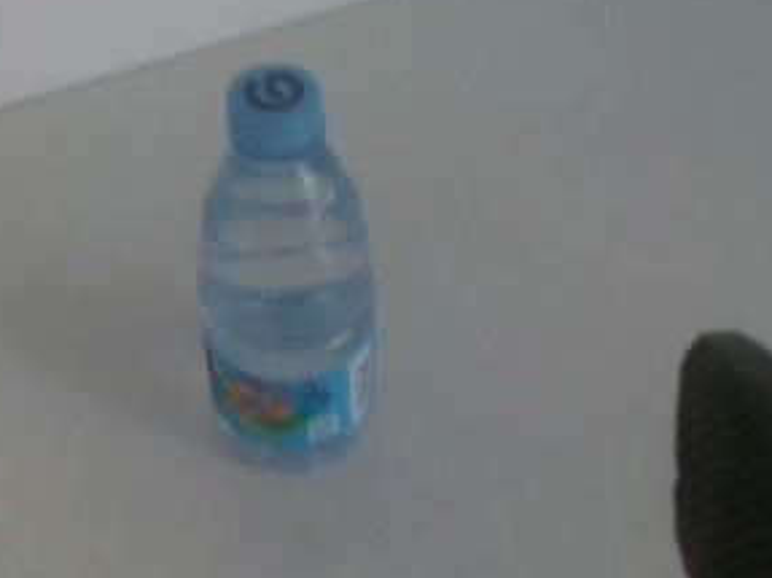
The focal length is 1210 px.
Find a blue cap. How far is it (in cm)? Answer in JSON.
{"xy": [273, 92], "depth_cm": 39.9}
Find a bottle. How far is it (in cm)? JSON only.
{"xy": [286, 259], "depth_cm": 41.7}
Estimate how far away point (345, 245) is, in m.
0.429
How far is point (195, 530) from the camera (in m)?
0.450
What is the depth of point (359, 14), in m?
0.695
